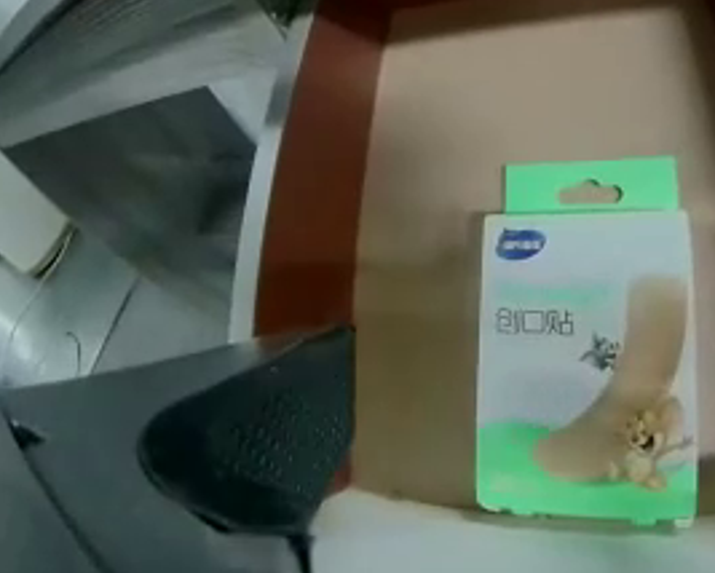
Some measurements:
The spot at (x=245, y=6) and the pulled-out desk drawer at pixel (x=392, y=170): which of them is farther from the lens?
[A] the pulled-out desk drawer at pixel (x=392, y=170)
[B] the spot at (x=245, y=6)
A
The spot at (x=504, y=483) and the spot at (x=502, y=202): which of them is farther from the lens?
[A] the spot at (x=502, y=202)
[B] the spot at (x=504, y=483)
A
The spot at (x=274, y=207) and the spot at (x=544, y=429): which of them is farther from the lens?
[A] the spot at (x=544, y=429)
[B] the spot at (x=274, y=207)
B
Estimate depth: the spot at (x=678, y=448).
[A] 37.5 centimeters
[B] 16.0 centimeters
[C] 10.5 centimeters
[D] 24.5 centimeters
C
